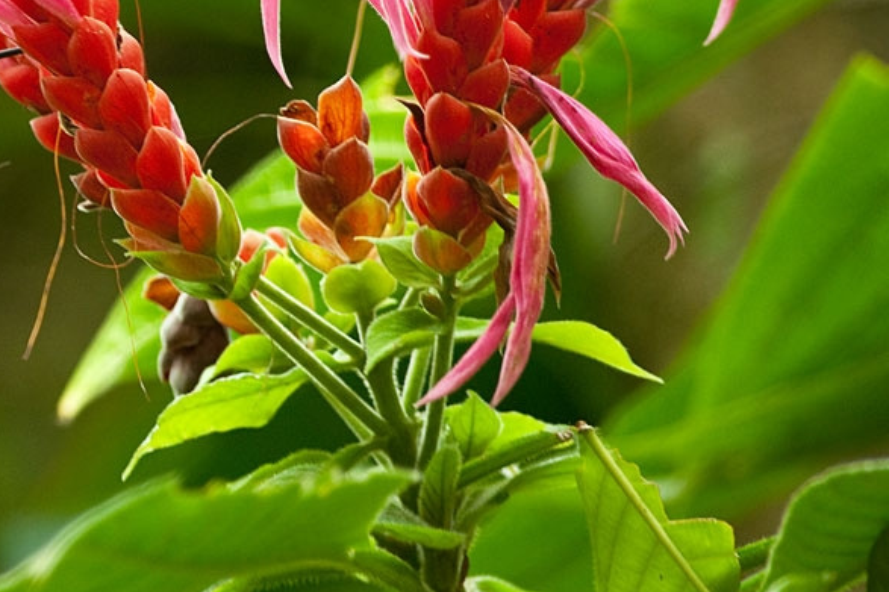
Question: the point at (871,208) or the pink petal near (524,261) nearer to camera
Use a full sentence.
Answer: Between the point at (871,208) and the pink petal near (524,261), the lens is nearest to the pink petal near (524,261).

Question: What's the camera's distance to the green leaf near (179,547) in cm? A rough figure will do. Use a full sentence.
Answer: The green leaf near (179,547) has a depth from the camera of 40 cm.

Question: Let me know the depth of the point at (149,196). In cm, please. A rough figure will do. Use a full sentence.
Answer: The distance from the camera to the point at (149,196) is 44 cm.

